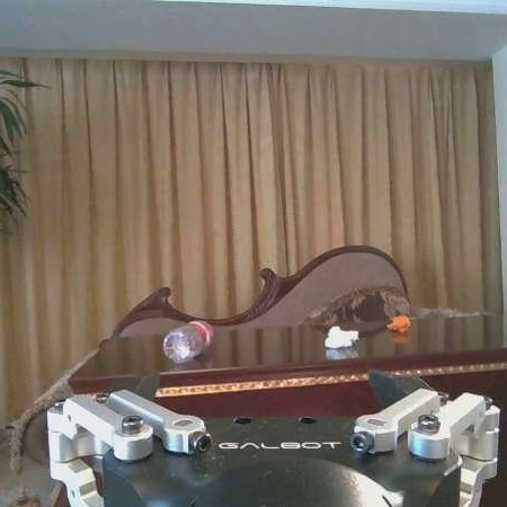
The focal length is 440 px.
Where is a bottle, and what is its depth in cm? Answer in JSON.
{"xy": [186, 341], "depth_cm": 85.1}
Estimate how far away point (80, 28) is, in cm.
237.6
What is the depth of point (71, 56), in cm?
274.5
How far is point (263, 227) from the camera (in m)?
2.922
